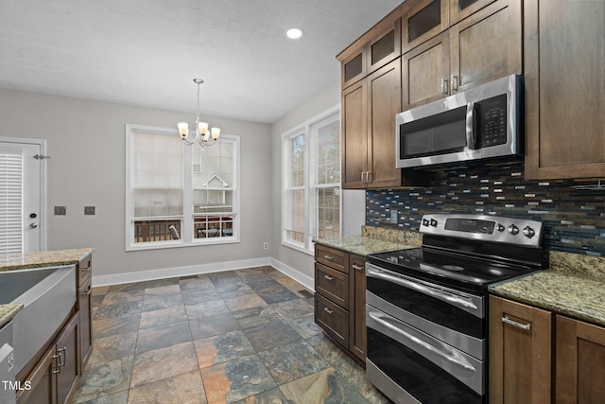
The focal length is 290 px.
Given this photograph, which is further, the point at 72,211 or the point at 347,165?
the point at 72,211

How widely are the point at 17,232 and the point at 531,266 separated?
214 inches

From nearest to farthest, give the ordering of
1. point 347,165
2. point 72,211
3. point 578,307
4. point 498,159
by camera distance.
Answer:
point 578,307
point 498,159
point 347,165
point 72,211

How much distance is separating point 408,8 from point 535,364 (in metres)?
2.18

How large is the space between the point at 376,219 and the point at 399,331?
1.29m

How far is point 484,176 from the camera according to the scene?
1956 mm

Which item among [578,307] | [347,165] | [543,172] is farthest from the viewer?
[347,165]

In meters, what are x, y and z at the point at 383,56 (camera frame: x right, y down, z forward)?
(0.63, -1.14, 2.30)

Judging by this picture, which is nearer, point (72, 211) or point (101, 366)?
point (101, 366)

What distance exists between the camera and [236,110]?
4.66 m

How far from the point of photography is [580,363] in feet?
3.44

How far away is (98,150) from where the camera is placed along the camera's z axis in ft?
14.0

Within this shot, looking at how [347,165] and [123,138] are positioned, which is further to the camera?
[123,138]

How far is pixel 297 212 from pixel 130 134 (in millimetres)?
2794

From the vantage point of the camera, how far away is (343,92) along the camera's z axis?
275cm

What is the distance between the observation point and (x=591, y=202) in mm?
1492

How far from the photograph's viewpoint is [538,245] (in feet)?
5.18

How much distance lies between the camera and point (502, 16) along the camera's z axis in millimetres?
1514

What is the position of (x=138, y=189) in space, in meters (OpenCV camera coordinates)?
(-2.56, -0.19, 4.59)

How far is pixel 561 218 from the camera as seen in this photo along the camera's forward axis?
5.22ft

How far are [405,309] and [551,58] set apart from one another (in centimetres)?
143

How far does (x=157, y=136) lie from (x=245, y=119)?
146 centimetres

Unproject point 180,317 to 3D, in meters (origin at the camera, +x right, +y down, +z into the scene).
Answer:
(-1.32, 1.24, 3.17)
